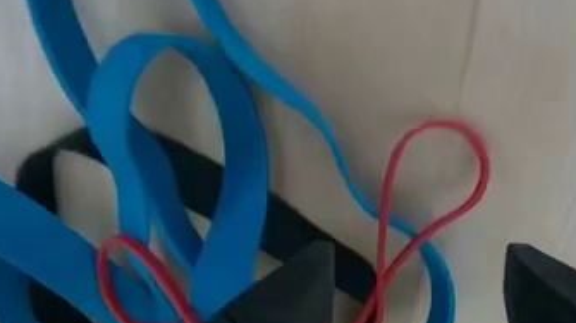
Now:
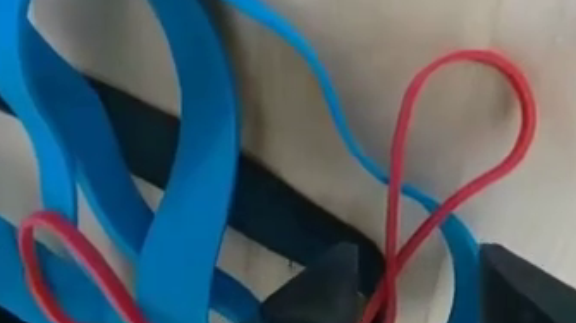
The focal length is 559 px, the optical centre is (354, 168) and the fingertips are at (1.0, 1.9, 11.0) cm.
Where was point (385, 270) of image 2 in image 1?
[376, 283]
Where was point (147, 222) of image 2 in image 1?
[199, 245]
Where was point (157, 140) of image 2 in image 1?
[208, 183]
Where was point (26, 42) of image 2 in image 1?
[123, 117]
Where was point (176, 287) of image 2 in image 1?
[218, 294]
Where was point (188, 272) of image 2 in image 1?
[228, 283]
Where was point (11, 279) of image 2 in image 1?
[88, 287]
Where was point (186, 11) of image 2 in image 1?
[232, 88]
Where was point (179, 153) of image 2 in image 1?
[223, 192]
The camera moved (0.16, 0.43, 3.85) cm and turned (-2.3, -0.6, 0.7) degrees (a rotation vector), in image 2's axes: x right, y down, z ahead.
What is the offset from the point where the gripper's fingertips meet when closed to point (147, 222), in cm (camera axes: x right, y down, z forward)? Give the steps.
Same point in image 1: (199, 245)
Lens distortion: small
With the camera's turn undone = (199, 245) rotated by (2.3, 0.6, -0.7) degrees = (207, 224)
Parallax in x = 207 − 147 = 60 px
Pixels from centre = 207 − 354 = -147 px
Depth = (focal length × move right − pixels from centre × move ahead) ÷ parallax = (559 × 0.16 − (-147) × 3.85) ÷ 60 = (89.44 − (-565.95)) ÷ 60 = 655.39 ÷ 60 = 10.9 cm
Right of the camera = (x − centre x) × depth ÷ focal length = (147 − 354) × 10.9 ÷ 559 = -4.0 cm
Down from the camera = (y − centre y) × depth ÷ focal length = (222 − 168) × 10.9 ÷ 559 = 1.1 cm
Offset = (right, down, depth) − fingertips = (-4.0, 1.1, 10.9) − (1.0, 1.9, 11.0) = (-5.0, -0.8, -0.1) cm
Between the fingers? no
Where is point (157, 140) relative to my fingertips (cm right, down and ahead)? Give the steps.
Same point in image 1: (208, 183)
Lens distortion: small
With the camera's turn undone = (208, 183) rotated by (2.3, 0.6, -0.7) degrees = (214, 162)
Parallax in x = 214 − 157 = 57 px
Pixels from centre = 214 − 354 = -140 px
Depth = (focal length × move right − pixels from centre × move ahead) ÷ parallax = (559 × 0.16 − (-140) × 3.85) ÷ 57 = (89.44 − (-539)) ÷ 57 = 628.44 ÷ 57 = 11.0 cm
Right of the camera = (x − centre x) × depth ÷ focal length = (157 − 354) × 11.0 ÷ 559 = -3.9 cm
Down from the camera = (y − centre y) × depth ÷ focal length = (140 − 168) × 11.0 ÷ 559 = -0.6 cm
Offset = (right, down, depth) − fingertips = (-3.9, -0.6, 11.0) − (1.0, 1.9, 11.0) = (-4.9, -2.5, 0.0) cm
Between the fingers? no
